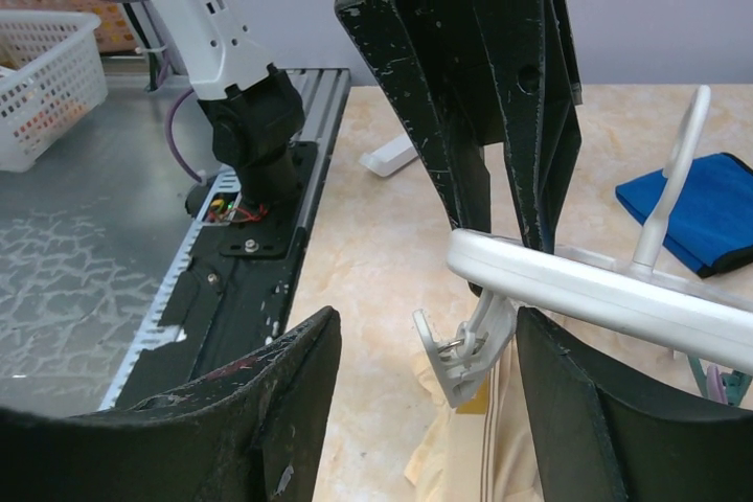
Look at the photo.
Question: Gripper needs to go left or right to reach the white clip near <463, 358>?
Options: right | left
Answer: right

Question: Please report the distance between the lens and the white clip near <463, 358>.
Options: 58 mm | 145 mm | 229 mm | 92 mm
Answer: 145 mm

